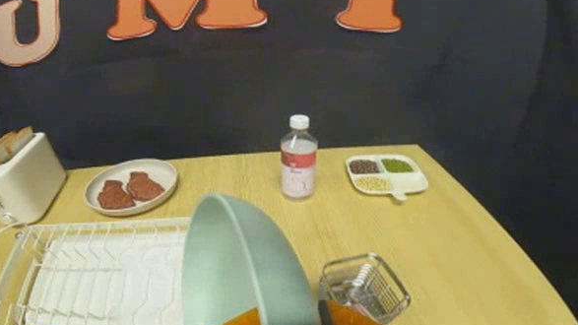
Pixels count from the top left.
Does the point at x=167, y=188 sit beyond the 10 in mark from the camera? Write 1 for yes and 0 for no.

1

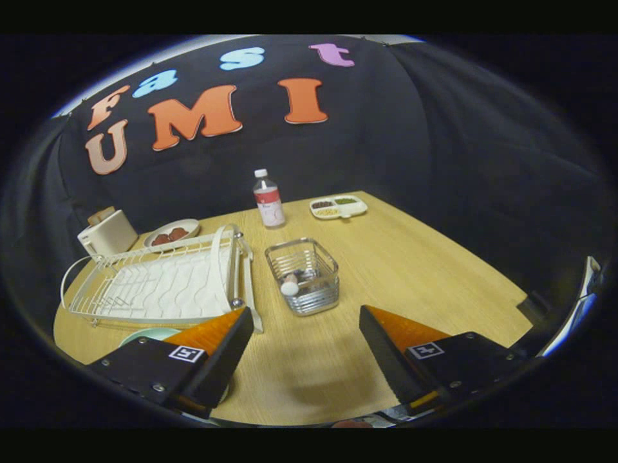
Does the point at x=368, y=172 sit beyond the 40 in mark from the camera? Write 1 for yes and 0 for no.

0

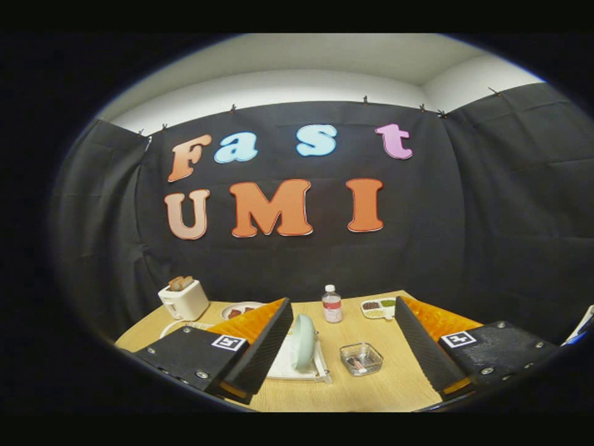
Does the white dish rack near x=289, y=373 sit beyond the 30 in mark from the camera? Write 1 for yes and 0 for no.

0

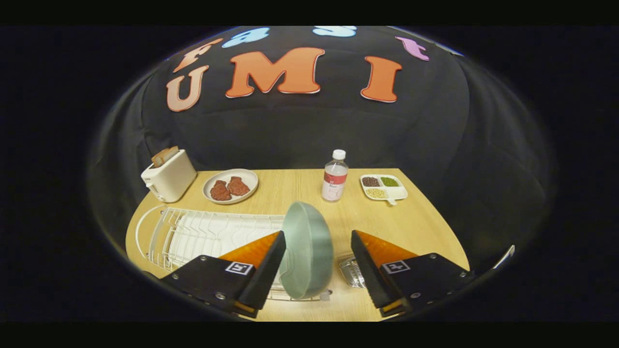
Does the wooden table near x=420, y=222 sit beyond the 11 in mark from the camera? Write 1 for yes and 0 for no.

1

